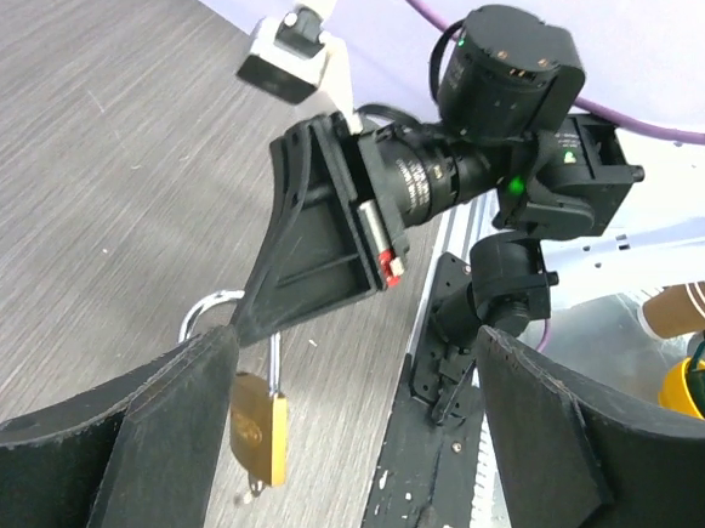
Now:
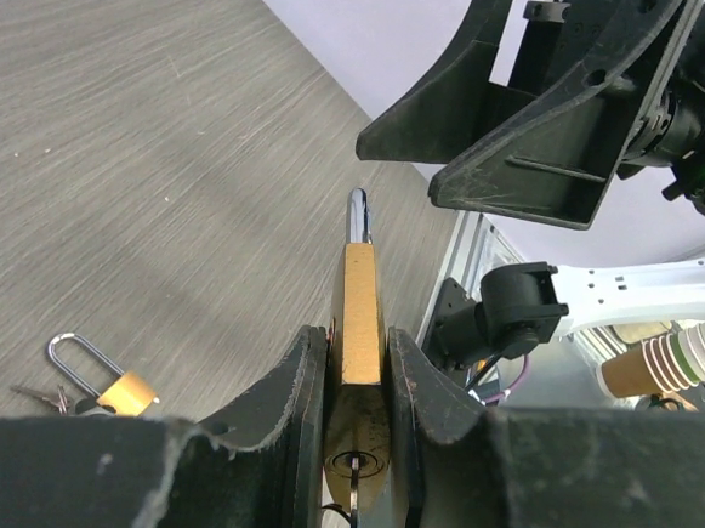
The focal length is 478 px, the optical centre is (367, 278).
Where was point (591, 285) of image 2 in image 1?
[586, 249]
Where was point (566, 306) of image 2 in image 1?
[555, 274]
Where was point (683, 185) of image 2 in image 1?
moved
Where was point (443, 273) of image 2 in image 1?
[439, 248]
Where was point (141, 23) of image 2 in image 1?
[53, 63]
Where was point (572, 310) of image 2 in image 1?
[561, 278]
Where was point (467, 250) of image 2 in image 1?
[467, 214]
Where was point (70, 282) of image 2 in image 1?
[9, 368]
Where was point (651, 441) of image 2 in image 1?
on the gripper
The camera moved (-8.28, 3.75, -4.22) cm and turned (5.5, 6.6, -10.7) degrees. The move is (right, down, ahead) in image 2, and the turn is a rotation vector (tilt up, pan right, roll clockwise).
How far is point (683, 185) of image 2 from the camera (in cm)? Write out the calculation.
Match in image 1: it moved, so can't triangulate
Depth ≈ 29.7 cm
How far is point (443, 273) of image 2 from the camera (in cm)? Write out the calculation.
Match in image 1: (439, 248)
Lens distortion: small
With the camera's turn undone = (439, 248) rotated by (-5.5, -6.6, 10.7) degrees = (384, 302)
Parallax in x = 384 - 443 = -59 px
Pixels from centre = 384 - 367 = 17 px
Depth = (focal length × move right - pixels from centre × move ahead) / parallax = (478 × (-8.28) - 17 × (-4.22)) / (-59) = (-3957.84 - (-71.74)) / (-59) = -3886.1 / (-59) = 65.9 cm
